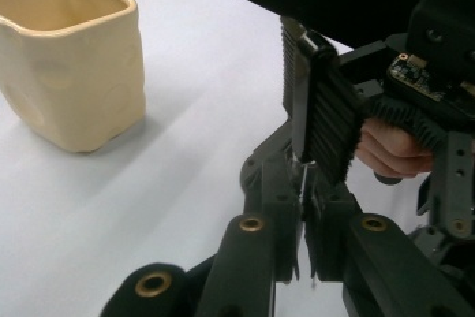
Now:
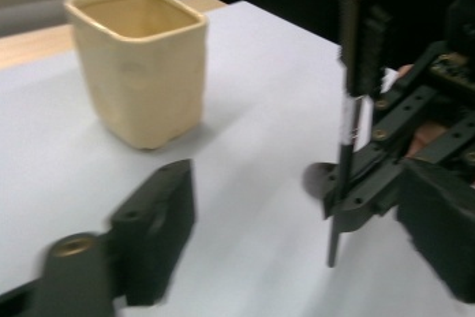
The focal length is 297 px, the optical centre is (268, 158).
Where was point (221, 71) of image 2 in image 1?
[165, 55]
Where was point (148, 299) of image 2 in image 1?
on the gripper
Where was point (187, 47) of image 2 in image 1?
[115, 37]
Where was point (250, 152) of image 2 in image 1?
[201, 145]
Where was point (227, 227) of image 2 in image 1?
[180, 229]
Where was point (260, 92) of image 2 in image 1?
[208, 77]
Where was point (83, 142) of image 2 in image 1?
[6, 149]
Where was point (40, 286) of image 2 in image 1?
on the gripper
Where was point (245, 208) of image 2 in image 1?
[198, 207]
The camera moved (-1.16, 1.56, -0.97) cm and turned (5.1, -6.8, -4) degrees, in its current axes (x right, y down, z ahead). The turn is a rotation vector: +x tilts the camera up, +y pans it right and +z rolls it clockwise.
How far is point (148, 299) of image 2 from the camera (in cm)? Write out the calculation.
In image 1: it moves with the camera, so can't triangulate
Depth ≈ 6.9 cm
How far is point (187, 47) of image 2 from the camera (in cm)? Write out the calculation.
In image 1: (115, 37)
Lens distortion: small
Without the rotation = (115, 37) rotated by (-5.1, 6.8, 4) degrees = (168, 64)
Disparity in x = 168 - 187 = -19 px
Pixels from centre = 168 - 268 = -100 px
Depth = (focal length × move right - pixels from centre × move ahead) / disparity = (297 × (-1.16) - (-100) × (-0.97)) / (-19) = (-344.52 - 97) / (-19) = -441.52 / (-19) = 23.2 cm
